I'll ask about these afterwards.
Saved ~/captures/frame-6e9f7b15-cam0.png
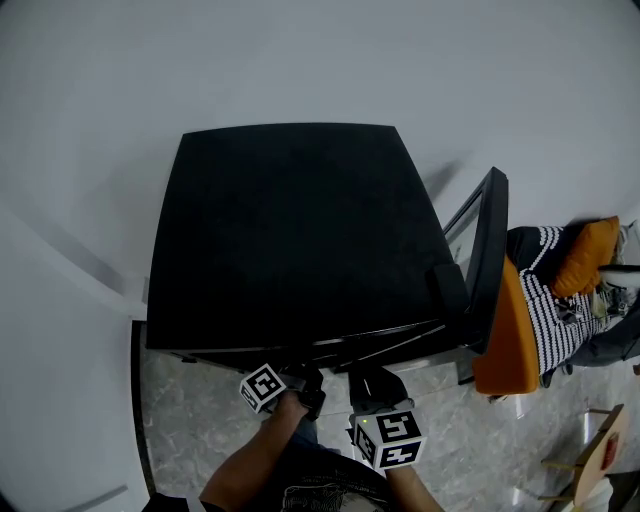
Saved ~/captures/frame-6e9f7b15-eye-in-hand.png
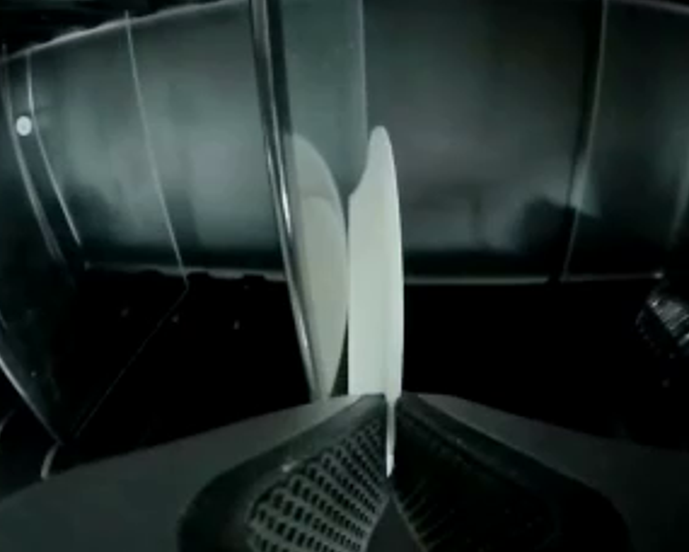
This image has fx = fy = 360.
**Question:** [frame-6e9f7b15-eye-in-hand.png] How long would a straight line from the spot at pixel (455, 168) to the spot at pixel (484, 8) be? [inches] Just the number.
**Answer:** 5.5

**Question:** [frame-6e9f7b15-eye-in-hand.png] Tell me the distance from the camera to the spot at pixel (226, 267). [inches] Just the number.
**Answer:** 16.9

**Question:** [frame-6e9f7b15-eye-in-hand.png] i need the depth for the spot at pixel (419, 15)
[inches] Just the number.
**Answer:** 9.6

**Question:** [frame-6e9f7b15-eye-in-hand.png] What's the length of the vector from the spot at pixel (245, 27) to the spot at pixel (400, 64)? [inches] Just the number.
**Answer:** 5.7

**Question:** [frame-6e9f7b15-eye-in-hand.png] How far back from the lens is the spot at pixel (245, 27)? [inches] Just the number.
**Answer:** 11.0

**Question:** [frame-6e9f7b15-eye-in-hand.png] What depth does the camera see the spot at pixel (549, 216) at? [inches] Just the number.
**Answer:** 12.5

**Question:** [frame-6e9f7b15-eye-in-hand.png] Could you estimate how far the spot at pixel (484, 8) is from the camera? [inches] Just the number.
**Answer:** 9.0

